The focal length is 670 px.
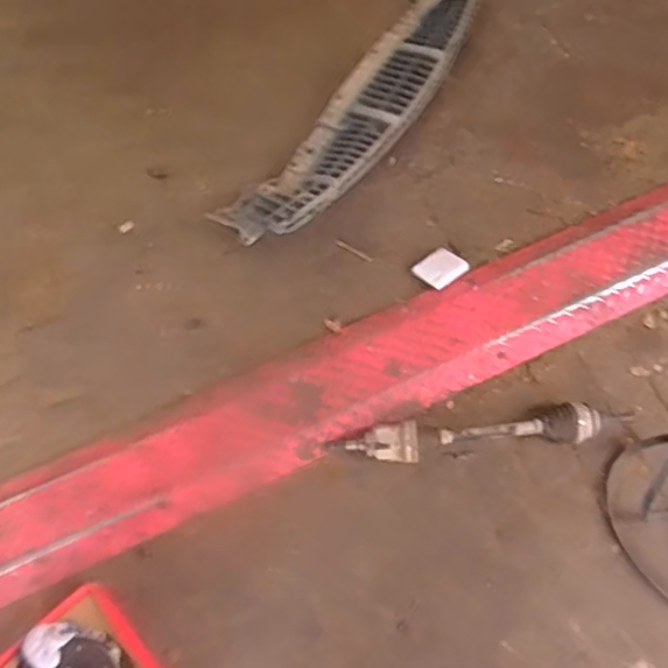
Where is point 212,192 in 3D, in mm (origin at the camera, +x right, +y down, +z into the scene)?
(-316, -368, 1793)

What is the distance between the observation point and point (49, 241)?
1.823 m

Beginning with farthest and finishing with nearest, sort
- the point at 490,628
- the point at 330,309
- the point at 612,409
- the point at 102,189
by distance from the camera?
the point at 102,189, the point at 330,309, the point at 612,409, the point at 490,628

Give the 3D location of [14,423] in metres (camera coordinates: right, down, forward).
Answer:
(-0.769, 0.218, 1.650)

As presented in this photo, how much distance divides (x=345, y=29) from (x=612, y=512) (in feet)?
4.854

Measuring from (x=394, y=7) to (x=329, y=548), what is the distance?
60.00 inches

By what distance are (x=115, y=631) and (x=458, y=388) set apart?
2.830 ft

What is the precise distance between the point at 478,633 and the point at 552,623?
0.142 meters

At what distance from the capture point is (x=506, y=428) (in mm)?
1382

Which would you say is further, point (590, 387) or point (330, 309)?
point (330, 309)

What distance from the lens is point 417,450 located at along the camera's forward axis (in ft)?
4.557

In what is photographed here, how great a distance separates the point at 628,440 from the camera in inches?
53.47

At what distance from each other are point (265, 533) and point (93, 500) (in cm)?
39.4

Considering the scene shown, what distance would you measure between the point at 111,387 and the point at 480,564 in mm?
957

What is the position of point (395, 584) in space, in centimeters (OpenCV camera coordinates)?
(12.3, 49.9, 130.9)

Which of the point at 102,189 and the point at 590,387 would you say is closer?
the point at 590,387

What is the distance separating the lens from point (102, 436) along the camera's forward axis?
161.6cm

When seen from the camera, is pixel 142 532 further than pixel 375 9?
No

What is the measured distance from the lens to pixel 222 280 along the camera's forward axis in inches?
67.24

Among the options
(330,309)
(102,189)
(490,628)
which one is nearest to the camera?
(490,628)

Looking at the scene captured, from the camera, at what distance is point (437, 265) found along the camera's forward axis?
1.579 meters

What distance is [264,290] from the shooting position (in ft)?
5.523

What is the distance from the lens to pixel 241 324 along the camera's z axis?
1.666 metres
